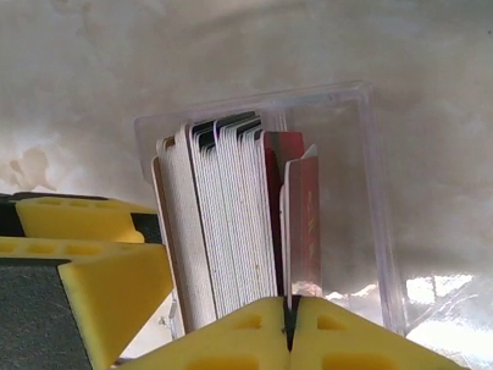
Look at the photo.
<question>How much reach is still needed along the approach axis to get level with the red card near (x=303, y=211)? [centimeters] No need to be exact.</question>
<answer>4 centimeters.</answer>
